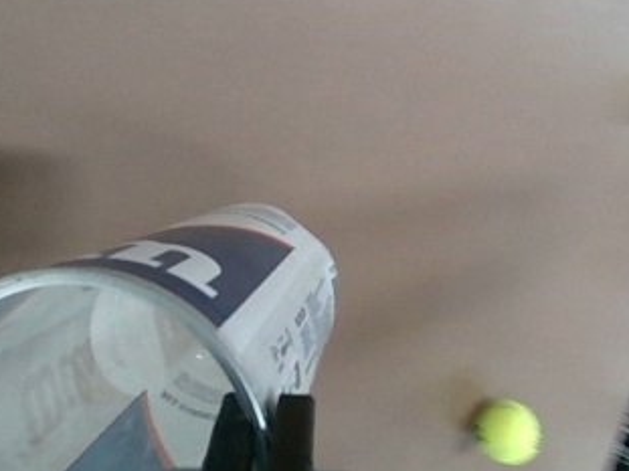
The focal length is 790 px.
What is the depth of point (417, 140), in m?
0.606
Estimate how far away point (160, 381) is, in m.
0.226
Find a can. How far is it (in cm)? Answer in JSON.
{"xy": [73, 379], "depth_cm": 20.7}
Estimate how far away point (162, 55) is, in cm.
40.7
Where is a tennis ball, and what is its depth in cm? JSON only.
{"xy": [508, 429], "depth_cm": 84.8}
